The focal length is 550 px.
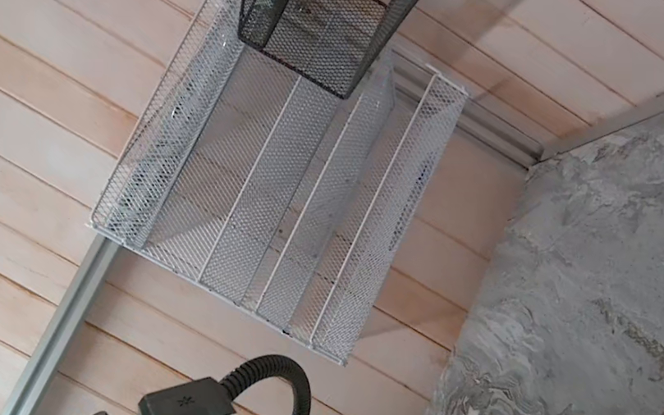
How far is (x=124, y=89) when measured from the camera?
69.8 cm

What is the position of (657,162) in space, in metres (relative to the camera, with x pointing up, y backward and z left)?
(0.034, -0.515, -0.284)

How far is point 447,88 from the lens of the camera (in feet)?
2.229

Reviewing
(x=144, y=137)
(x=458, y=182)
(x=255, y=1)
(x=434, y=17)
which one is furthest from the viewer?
(x=458, y=182)

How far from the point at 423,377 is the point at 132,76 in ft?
1.718

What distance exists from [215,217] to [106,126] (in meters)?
0.187

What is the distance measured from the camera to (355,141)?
0.680m

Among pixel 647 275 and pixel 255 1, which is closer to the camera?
pixel 647 275

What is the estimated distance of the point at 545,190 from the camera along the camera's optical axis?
2.240 feet

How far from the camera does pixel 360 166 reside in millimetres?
684

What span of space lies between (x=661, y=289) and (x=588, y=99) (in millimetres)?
288

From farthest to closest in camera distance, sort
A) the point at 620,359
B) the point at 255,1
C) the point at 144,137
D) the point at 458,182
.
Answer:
the point at 458,182 > the point at 144,137 > the point at 255,1 > the point at 620,359

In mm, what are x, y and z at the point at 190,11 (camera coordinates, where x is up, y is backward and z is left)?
(237, -729, 190)

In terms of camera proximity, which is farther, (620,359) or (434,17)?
(434,17)

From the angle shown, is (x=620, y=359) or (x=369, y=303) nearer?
(x=620, y=359)

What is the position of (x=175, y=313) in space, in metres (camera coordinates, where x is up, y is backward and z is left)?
(-0.127, -0.677, 0.203)

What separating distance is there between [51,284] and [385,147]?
1.447 feet

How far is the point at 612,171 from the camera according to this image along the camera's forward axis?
57.2cm

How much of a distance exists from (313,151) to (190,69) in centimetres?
16.8

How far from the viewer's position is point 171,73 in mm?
621

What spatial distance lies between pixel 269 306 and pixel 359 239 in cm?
12.9

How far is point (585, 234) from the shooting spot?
55.9 cm

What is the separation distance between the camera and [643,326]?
426mm
